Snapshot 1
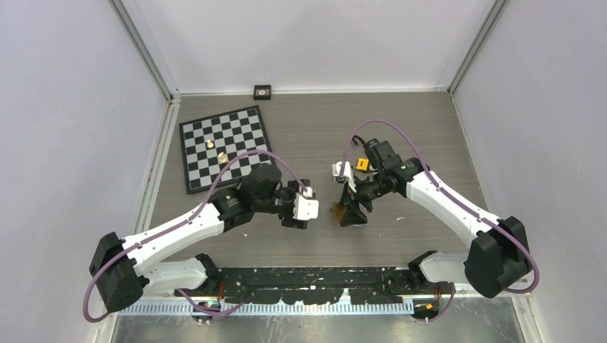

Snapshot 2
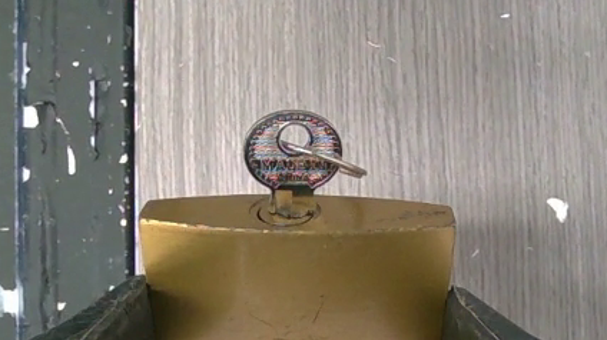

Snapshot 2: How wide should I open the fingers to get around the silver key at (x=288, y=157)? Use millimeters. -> 19
